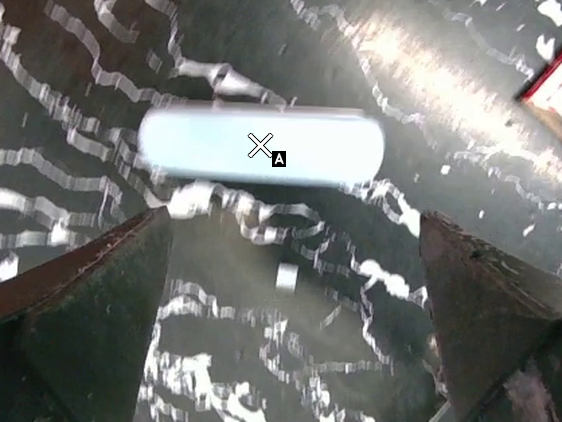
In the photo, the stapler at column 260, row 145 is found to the left of the gripper.
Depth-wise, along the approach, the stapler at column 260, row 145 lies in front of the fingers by 60 mm.
